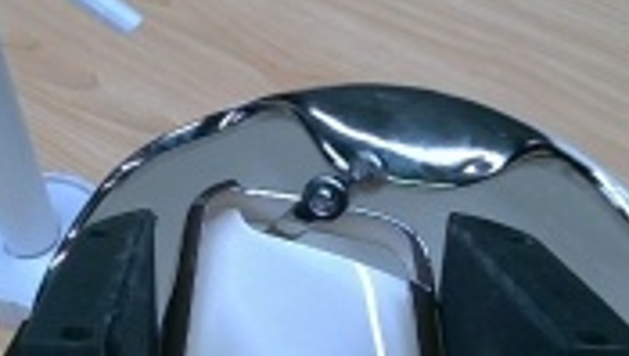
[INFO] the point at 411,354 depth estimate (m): 0.102
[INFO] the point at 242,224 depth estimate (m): 0.125
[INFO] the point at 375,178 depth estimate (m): 0.137
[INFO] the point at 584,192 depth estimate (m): 0.152
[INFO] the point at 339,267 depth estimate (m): 0.114
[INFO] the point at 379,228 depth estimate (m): 0.127
